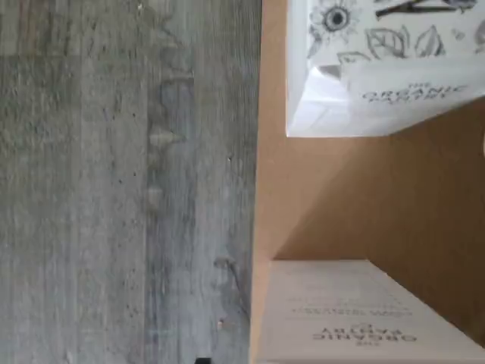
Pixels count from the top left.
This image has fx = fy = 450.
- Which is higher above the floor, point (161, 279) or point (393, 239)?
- Point (393, 239).
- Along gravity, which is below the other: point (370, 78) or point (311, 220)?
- Point (311, 220).
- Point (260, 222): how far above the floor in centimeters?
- 7.1 cm.
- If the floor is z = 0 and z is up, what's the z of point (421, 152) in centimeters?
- 7.6 cm.
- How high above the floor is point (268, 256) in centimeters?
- 7.2 cm.
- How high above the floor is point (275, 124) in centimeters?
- 7.1 cm.
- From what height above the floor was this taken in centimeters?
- 37.5 cm.
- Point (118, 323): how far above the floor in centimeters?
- 0.0 cm.
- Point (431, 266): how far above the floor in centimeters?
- 7.6 cm.
